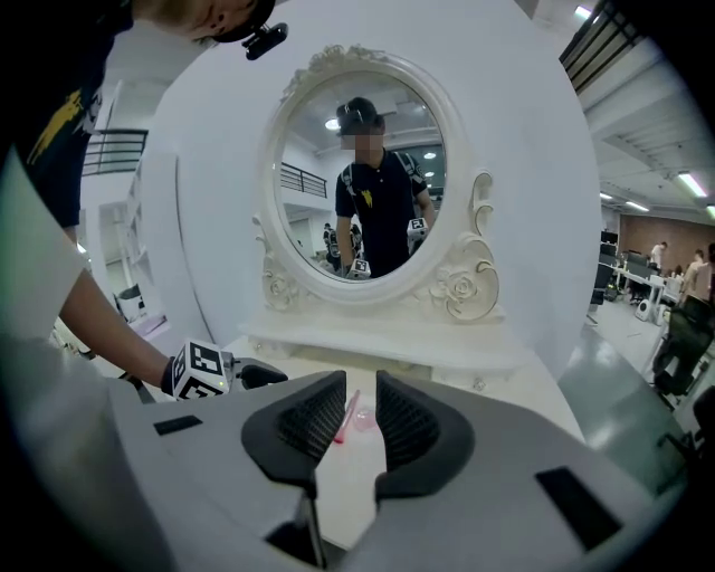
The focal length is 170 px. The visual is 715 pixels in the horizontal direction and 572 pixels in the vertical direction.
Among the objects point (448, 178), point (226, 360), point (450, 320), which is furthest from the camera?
point (450, 320)

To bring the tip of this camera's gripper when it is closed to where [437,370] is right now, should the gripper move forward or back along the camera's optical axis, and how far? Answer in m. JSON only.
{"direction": "forward", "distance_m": 0.174}

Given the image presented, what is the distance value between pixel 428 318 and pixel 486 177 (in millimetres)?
321

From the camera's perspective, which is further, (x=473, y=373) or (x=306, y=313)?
(x=306, y=313)

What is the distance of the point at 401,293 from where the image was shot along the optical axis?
370mm

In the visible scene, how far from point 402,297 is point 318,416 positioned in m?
0.330

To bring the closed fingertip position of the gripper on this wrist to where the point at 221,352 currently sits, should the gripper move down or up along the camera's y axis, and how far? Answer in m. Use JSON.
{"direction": "down", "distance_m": 0.056}

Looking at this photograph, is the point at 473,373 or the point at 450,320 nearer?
the point at 473,373

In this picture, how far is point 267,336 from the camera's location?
0.408 meters

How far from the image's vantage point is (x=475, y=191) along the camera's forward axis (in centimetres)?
25.7

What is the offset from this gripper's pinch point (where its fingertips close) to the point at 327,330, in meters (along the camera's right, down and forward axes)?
(-0.074, 0.051, 0.304)

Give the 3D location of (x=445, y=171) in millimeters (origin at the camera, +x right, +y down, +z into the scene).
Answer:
(175, -242, 286)

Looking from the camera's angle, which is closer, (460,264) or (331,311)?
(460,264)

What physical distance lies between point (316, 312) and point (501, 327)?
0.481 m

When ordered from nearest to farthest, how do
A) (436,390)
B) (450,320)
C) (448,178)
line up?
(436,390) < (448,178) < (450,320)

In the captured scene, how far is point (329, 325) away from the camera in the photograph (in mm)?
435

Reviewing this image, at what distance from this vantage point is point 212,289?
786 mm

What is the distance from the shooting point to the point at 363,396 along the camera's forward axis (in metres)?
0.311

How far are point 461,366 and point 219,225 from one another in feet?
3.155

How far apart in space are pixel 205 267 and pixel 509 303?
130.8cm

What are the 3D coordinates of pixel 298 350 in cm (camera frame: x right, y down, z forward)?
(-18.9, 19.0, 48.6)

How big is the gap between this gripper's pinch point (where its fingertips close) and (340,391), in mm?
17

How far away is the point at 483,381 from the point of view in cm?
24.1

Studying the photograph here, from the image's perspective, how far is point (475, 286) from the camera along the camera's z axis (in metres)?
0.305

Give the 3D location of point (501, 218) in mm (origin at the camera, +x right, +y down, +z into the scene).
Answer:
(282, -141, 266)

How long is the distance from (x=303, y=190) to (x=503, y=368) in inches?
201.45

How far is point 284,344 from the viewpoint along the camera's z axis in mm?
438
